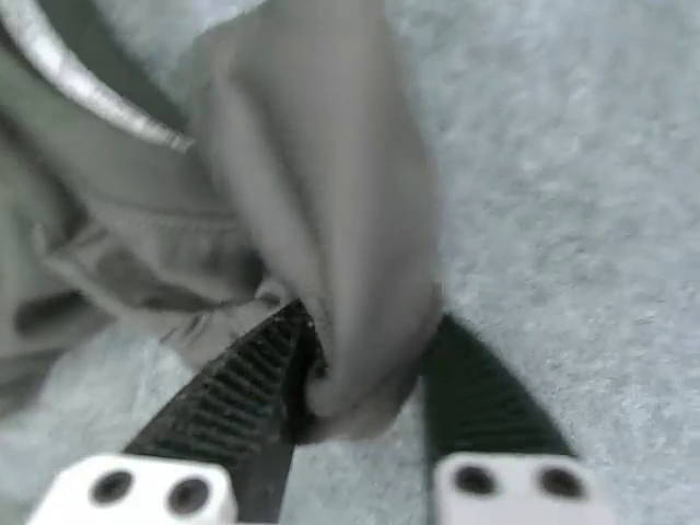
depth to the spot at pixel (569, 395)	23.5cm
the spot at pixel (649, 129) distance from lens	20.1cm
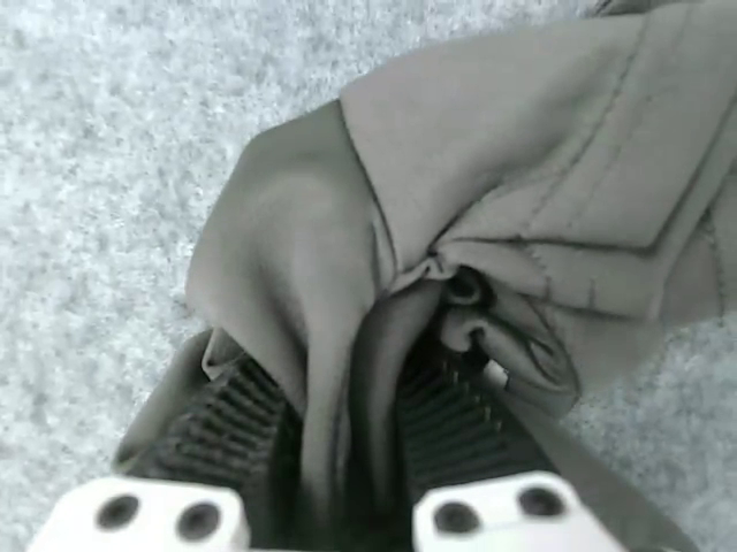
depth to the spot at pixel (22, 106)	12.8cm
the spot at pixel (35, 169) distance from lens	13.1cm
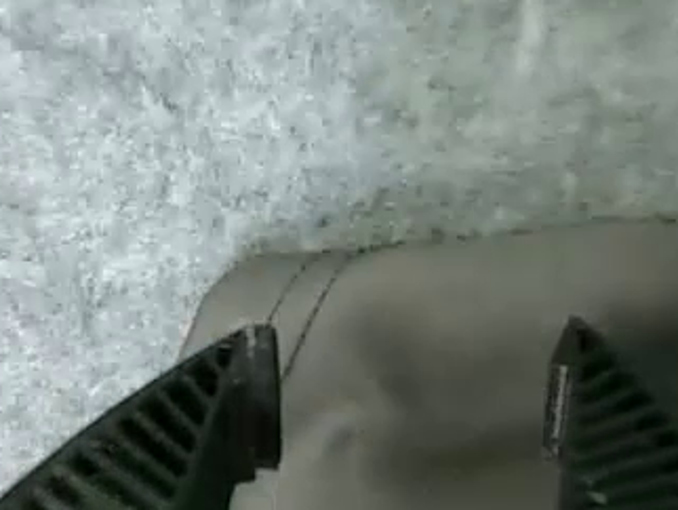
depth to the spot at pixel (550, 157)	16.4cm
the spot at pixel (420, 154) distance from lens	16.3cm
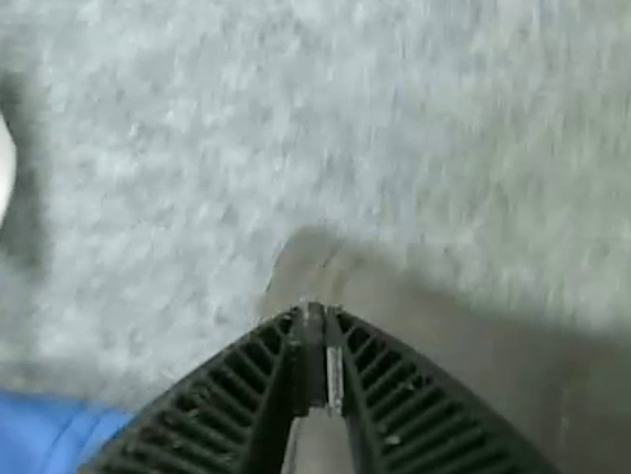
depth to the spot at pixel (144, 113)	16.7cm
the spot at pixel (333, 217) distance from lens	17.1cm
